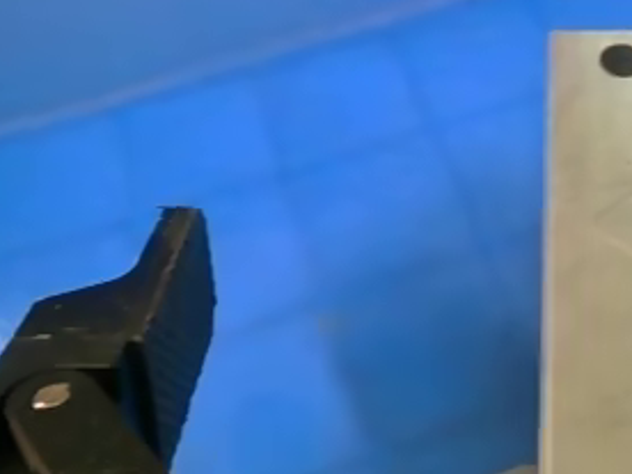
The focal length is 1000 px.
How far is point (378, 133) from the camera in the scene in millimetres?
281

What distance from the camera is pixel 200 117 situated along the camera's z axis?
0.976 feet

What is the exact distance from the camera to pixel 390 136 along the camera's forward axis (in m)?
0.280

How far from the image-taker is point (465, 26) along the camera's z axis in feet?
0.986

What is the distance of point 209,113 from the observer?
299mm

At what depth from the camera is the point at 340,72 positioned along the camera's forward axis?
29.8cm

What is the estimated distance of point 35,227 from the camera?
0.283 metres

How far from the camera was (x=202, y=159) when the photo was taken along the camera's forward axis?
0.288m
